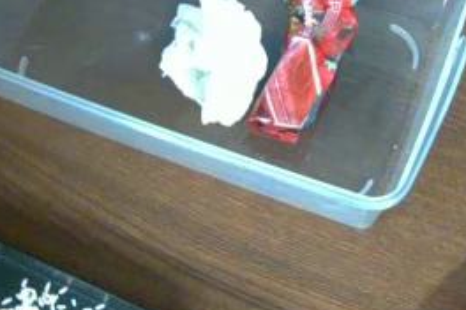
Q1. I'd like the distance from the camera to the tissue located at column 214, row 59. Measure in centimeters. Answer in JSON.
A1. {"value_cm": 37.5}

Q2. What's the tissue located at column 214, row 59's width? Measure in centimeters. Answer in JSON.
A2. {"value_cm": 6.8}

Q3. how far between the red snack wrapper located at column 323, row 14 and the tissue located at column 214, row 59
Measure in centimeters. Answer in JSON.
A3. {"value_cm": 8.2}

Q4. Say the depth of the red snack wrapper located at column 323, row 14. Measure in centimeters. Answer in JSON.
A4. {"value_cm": 39.3}

